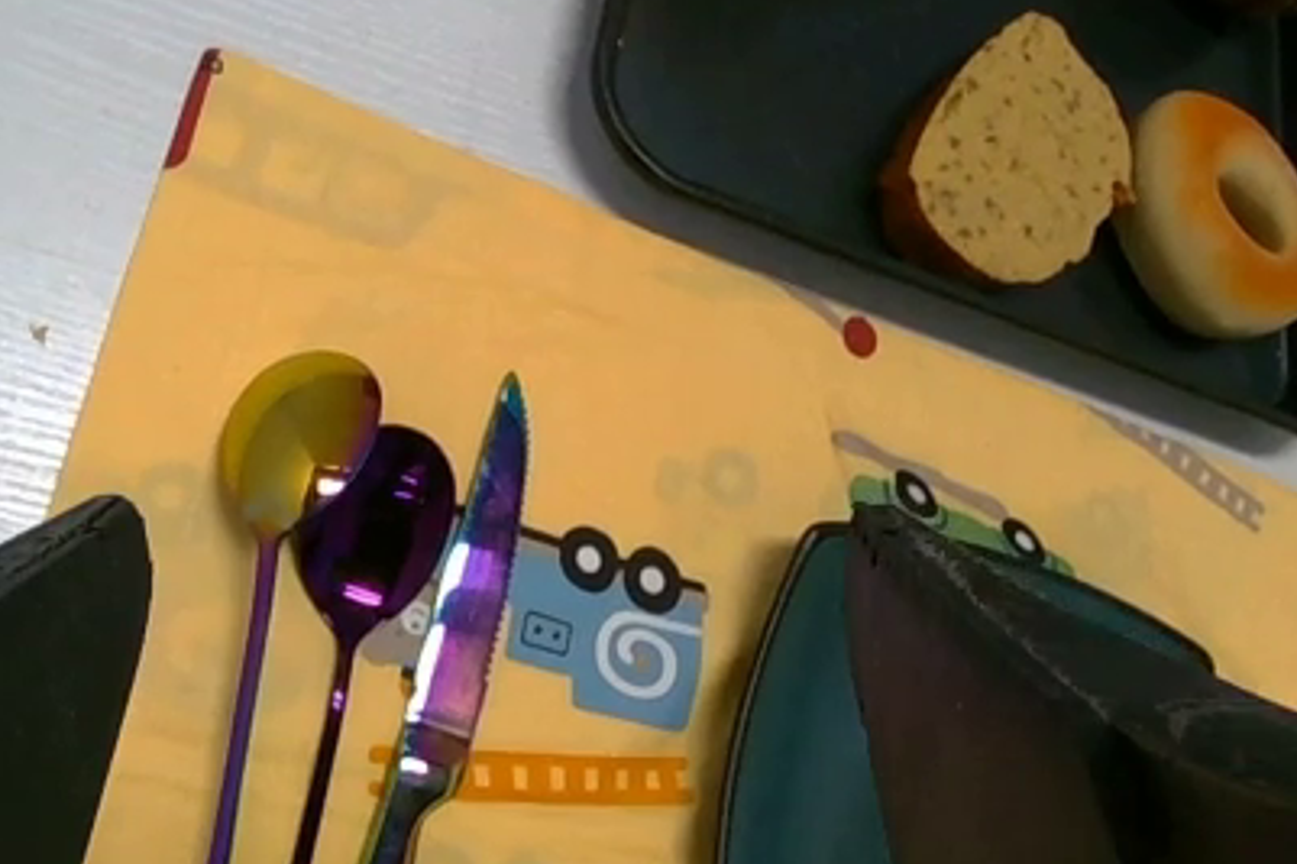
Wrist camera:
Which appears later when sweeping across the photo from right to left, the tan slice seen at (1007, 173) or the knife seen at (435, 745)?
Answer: The knife.
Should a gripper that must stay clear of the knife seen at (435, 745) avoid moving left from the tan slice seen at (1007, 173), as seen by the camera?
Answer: Yes.
